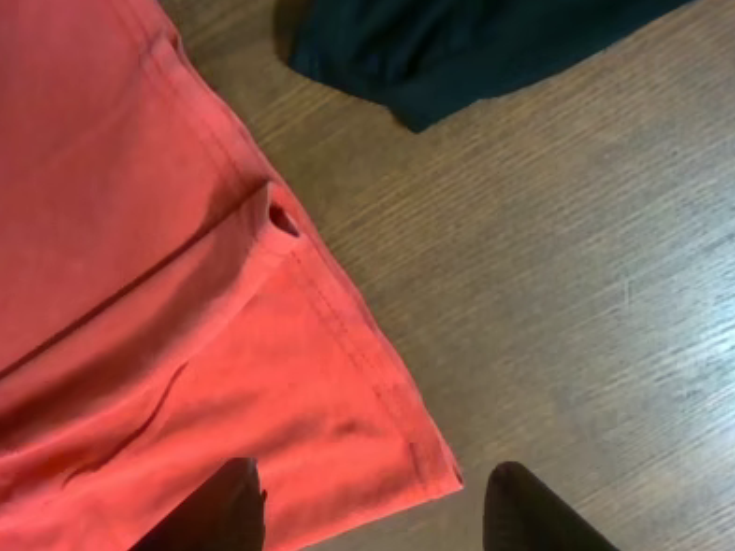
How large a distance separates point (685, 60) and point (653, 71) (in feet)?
0.038

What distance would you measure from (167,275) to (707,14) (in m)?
0.226

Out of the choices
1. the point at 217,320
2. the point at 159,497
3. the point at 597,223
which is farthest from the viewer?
the point at 159,497

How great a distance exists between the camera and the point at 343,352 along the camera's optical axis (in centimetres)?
24.8

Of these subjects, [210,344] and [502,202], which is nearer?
[502,202]

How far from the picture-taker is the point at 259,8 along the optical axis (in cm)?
22.6

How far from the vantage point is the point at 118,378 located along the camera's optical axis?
0.261 m

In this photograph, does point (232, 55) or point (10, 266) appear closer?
point (232, 55)

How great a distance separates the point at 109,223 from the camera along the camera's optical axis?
249 millimetres

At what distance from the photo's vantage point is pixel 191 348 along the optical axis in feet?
0.836

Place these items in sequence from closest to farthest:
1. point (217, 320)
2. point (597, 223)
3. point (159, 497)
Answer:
point (597, 223), point (217, 320), point (159, 497)

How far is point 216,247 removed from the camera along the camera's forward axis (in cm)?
24.5

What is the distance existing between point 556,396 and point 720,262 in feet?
0.264

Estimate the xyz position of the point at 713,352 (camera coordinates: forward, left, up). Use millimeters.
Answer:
(233, -134, -30)

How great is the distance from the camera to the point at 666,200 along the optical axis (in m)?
0.224

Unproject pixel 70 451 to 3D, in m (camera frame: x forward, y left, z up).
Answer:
(0.271, 0.132, -0.078)

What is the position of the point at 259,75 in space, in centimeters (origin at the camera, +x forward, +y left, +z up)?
(23.1, 4.1, 7.6)

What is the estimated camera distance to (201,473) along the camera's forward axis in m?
0.266

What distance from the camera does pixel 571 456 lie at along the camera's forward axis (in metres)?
0.247

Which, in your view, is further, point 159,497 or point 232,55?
point 159,497

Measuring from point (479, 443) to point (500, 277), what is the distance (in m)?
0.070

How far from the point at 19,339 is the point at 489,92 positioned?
0.220 m

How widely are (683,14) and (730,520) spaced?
19.9cm
